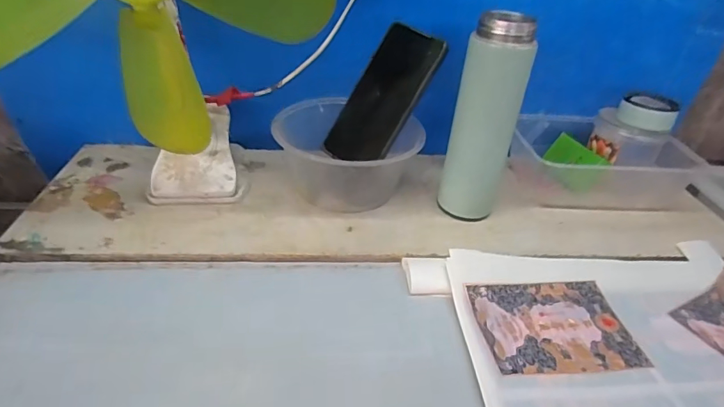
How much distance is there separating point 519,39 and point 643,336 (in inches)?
11.44

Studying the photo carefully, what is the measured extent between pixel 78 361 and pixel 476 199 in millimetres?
397

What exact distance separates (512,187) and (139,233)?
44.2cm

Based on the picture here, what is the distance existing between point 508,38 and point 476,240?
201 mm

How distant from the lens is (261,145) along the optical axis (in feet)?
2.081

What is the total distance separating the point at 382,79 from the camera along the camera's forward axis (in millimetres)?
514

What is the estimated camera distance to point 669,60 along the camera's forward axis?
0.613 meters

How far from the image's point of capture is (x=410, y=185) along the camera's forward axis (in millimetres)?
583

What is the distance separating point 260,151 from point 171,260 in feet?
0.732

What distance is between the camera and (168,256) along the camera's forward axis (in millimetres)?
452

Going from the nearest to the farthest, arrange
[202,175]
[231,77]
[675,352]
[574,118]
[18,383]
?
[18,383] < [675,352] < [202,175] < [231,77] < [574,118]

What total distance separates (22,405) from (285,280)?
0.696 ft

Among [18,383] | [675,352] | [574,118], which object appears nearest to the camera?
[18,383]

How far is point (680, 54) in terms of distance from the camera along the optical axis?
0.609 m

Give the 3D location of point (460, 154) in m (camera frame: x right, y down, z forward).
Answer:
(0.106, -0.053, 0.505)

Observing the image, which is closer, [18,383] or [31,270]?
[18,383]

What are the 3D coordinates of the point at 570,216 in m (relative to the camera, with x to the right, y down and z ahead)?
(0.244, 0.015, 0.551)

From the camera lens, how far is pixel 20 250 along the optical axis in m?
0.439

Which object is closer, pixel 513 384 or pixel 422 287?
pixel 513 384

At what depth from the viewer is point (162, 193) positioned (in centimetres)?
50.5

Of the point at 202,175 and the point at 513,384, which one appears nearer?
the point at 513,384

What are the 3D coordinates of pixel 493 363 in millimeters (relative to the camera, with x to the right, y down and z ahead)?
(105, 127, 374)

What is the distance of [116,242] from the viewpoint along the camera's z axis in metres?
0.458
